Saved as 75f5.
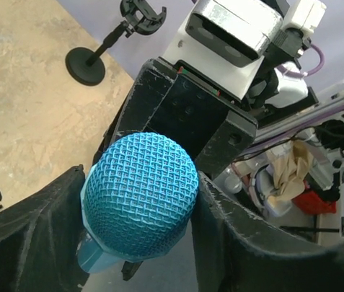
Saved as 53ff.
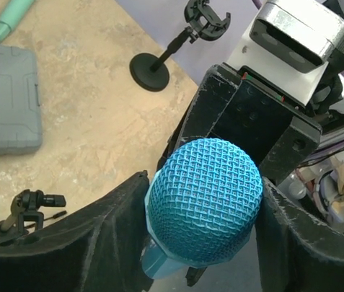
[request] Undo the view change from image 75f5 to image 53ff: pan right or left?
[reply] right
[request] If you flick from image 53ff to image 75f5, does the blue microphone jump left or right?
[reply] left
